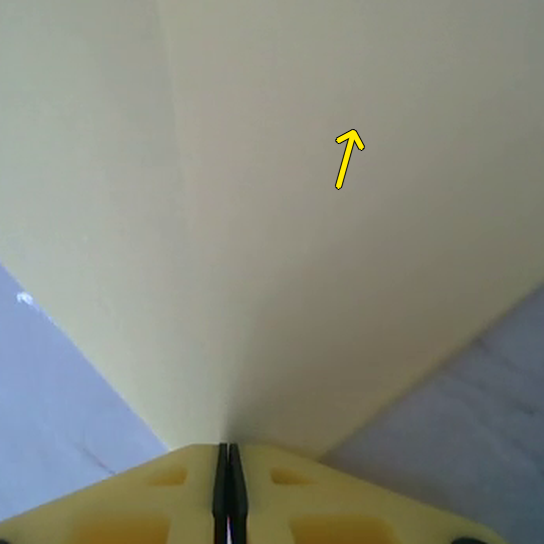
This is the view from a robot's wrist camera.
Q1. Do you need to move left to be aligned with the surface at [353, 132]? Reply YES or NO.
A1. NO

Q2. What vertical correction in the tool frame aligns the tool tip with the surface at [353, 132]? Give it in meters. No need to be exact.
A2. up by 0.05 m

